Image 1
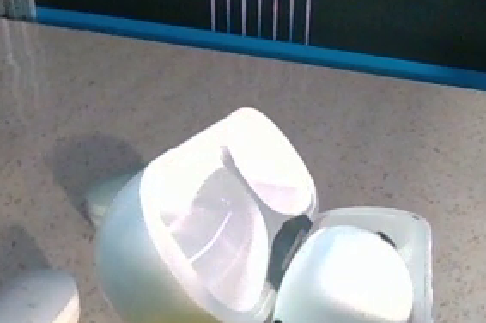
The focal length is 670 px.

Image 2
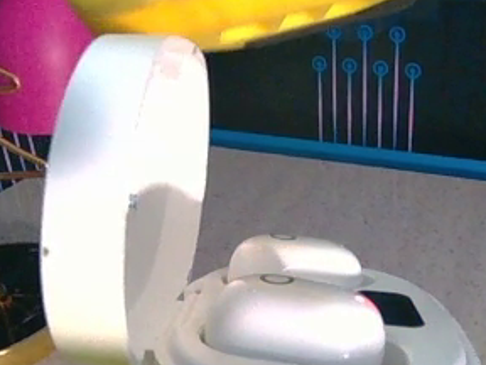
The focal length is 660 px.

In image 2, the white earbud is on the right.
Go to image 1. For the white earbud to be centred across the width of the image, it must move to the left.
